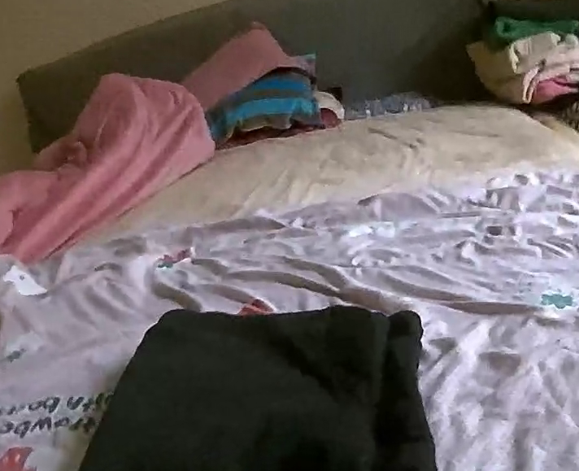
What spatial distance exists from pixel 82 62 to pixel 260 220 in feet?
6.093

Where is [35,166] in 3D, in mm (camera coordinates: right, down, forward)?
(-877, -281, 1580)

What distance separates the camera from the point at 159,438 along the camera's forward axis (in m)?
0.245

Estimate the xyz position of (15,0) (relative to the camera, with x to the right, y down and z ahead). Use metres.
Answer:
(-1.447, -1.355, 2.195)

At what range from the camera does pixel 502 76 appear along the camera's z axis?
1.614 meters

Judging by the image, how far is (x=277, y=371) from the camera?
30.8cm

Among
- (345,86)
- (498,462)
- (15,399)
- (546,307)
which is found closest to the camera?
(498,462)

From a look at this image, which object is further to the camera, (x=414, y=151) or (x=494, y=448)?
(x=414, y=151)

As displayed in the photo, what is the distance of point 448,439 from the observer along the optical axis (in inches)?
10.97

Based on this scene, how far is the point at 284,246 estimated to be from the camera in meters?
0.656

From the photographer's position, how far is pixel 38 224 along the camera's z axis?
3.272ft

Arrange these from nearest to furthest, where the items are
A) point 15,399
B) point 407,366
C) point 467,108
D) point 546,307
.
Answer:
point 407,366, point 546,307, point 15,399, point 467,108

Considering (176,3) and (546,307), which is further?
(176,3)

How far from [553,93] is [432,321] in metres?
1.404

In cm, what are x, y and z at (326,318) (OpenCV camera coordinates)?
(2.6, 5.8, 34.8)

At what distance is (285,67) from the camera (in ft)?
5.734

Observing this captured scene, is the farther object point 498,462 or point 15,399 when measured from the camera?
point 15,399

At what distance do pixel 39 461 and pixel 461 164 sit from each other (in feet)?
2.944

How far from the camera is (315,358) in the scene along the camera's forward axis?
1.021 feet

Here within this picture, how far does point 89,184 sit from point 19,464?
90.2 centimetres

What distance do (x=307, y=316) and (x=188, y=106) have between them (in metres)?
1.429

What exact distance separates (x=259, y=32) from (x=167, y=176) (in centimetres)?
90.6

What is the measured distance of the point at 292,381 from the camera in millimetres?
290
